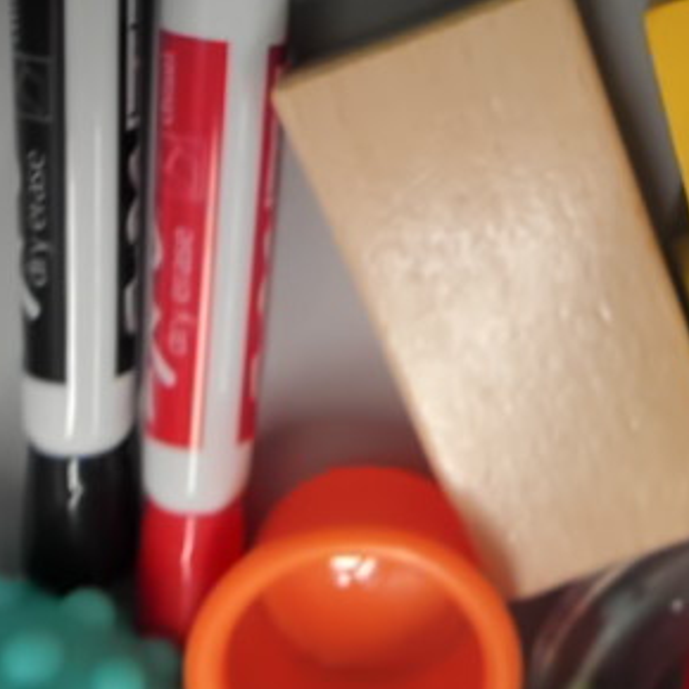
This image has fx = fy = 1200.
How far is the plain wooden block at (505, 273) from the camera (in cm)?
18.7
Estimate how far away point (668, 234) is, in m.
0.200
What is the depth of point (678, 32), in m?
0.158
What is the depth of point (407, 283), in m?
0.178
